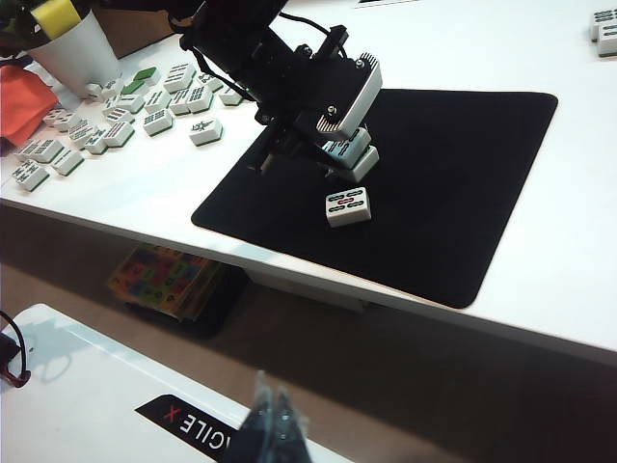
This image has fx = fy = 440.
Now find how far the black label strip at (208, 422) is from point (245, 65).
31.3cm
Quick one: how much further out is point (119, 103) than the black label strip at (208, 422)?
45.7cm
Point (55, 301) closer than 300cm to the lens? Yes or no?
yes
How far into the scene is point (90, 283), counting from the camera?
176.1cm
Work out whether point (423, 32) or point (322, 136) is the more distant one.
point (423, 32)
